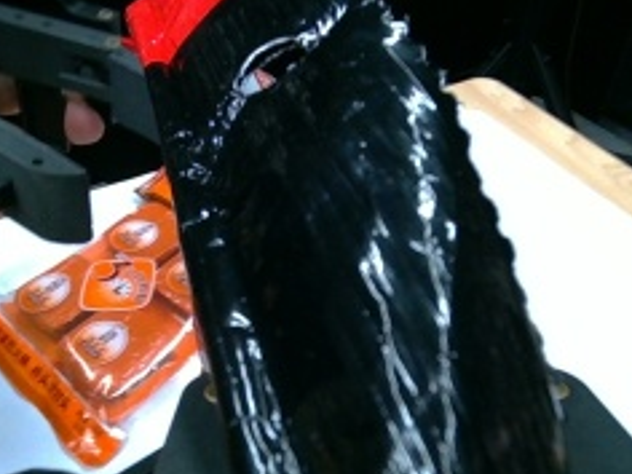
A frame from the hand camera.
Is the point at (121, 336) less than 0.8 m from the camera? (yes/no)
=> Yes.
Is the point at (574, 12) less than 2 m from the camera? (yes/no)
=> Yes.
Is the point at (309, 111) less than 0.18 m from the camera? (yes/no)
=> Yes.
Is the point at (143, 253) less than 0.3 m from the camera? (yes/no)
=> No.
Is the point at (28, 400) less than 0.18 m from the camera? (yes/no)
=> No.
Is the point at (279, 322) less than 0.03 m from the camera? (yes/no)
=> No.
